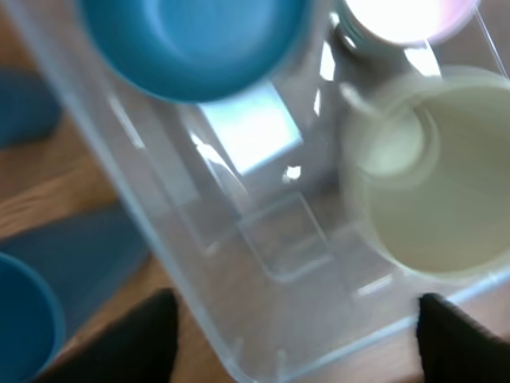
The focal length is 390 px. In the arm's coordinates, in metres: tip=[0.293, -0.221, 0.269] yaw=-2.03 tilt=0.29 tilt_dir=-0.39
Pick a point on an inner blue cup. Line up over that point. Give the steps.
Inner blue cup: at (196, 21)
Spot straight below the gripper: (307, 159)
Offset right in the image ≈ -0.094 m
Offset up in the image ≈ 0.120 m
Image right, in the arm's axes = (cos(yaw), sin(yaw)) = (cos(-2.03), sin(-2.03)) = (-0.443, -0.896)
Image up, in the arm's axes = (-sin(yaw), cos(yaw)) = (0.896, -0.443)
Move = offset right · image right + offset up · image up = -0.094 · (-0.443, -0.896) + 0.120 · (0.896, -0.443) = (0.149, 0.031) m
New position = tip + move = (0.293, -0.221) + (0.149, 0.031) = (0.442, -0.190) m
Length of the move = √(0.149² + 0.031²) = 0.152 m
Already lined up (within 0.02 m)? 0.152 ≥ 0.02, so no
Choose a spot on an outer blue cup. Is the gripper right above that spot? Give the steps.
Outer blue cup: at (12, 293)
Spot straight below the gripper: (307, 159)
Offset right in the image ≈ -0.224 m
Offset up in the image ≈ -0.093 m
Image right, in the arm's axes = (cos(yaw), sin(yaw)) = (cos(-2.03), sin(-2.03)) = (-0.443, -0.896)
Image up, in the arm's axes = (-sin(yaw), cos(yaw)) = (0.896, -0.443)
Move = offset right · image right + offset up · image up = -0.224 · (-0.443, -0.896) + (-0.093) · (0.896, -0.443) = (0.016, 0.242) m
New position = tip + move = (0.293, -0.221) + (0.016, 0.242) = (0.309, 0.021) m
Length of the move = √(0.016² + 0.242²) = 0.243 m
Lined up (within 0.02 m)? 0.243 ≥ 0.02, so no
